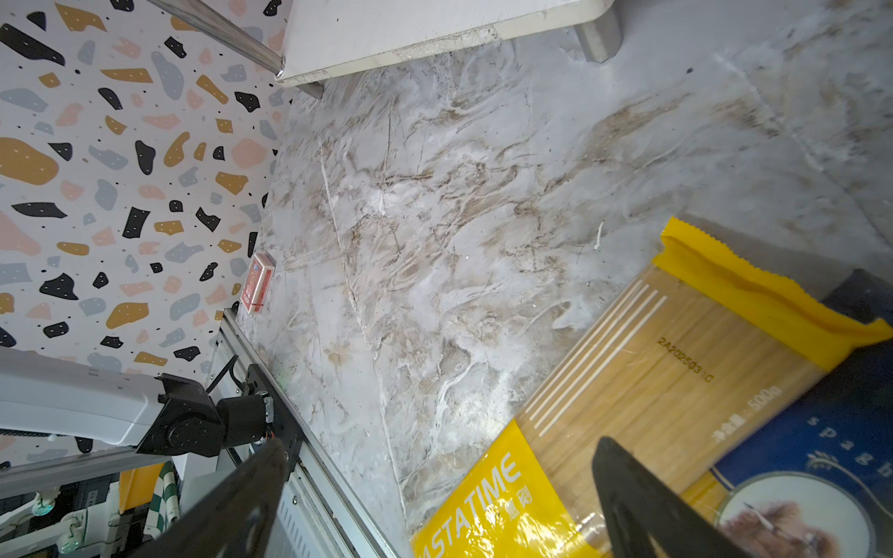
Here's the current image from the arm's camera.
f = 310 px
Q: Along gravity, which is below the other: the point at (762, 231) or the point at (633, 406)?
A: the point at (762, 231)
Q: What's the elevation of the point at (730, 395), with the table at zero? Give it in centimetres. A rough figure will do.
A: roughly 3 cm
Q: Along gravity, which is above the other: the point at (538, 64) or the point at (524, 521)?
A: the point at (524, 521)
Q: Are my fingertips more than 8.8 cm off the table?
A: yes
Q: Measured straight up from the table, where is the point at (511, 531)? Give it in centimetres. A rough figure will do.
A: roughly 3 cm
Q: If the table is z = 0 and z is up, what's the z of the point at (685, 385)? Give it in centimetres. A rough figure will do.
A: roughly 3 cm
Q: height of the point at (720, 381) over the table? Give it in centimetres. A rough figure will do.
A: roughly 3 cm
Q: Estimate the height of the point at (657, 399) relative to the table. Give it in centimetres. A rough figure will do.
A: roughly 3 cm
